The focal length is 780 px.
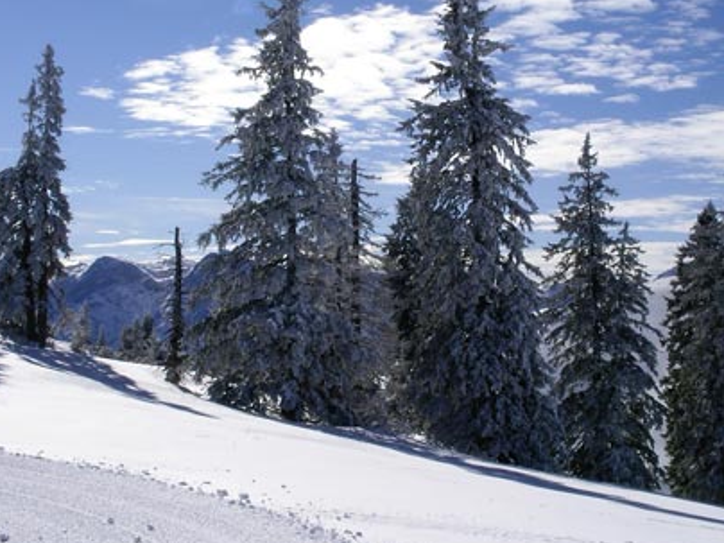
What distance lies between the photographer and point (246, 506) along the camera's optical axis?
10099mm

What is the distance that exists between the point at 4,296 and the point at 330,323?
21.2 metres

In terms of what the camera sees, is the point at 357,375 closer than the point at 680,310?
Yes

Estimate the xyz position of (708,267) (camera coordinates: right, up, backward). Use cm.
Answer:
(1284, 14, -2865)

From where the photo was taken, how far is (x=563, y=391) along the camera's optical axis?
28346 millimetres

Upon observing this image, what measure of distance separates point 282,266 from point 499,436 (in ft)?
27.1

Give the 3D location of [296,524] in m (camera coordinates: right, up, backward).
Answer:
(-0.77, -3.00, -9.53)

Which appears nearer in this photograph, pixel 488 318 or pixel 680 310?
pixel 488 318

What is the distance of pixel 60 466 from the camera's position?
432 inches

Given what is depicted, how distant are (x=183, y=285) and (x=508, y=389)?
765 inches

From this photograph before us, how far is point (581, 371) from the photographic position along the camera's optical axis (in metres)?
28.4

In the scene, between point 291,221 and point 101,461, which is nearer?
point 101,461

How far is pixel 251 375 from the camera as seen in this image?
23.4 metres

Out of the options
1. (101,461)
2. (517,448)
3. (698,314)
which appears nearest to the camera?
(101,461)

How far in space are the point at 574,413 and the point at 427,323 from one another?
757 cm

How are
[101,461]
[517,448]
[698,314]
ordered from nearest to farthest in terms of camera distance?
[101,461], [517,448], [698,314]

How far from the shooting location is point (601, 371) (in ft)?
91.7

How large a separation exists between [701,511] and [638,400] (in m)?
11.3

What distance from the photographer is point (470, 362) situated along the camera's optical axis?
2333cm

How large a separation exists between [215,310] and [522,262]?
9620 mm

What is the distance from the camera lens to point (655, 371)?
1108 inches

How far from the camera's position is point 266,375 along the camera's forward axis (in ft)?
75.5

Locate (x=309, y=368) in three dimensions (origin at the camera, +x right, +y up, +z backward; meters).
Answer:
(-1.54, -2.81, -23.06)
